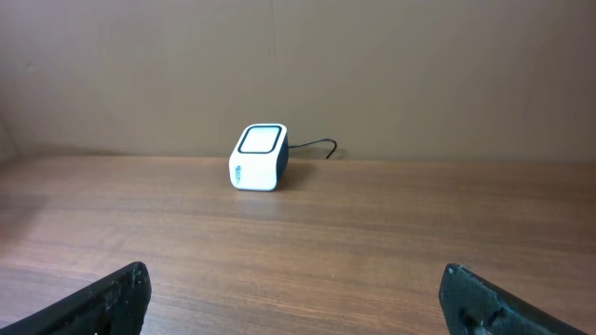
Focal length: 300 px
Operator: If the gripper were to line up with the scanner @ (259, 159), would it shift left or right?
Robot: left
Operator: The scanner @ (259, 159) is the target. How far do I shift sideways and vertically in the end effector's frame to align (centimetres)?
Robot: left 6.4 / down 13.5
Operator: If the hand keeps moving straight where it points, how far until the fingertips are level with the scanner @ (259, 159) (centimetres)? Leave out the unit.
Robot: 40.8
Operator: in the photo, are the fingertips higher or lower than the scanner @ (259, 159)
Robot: lower
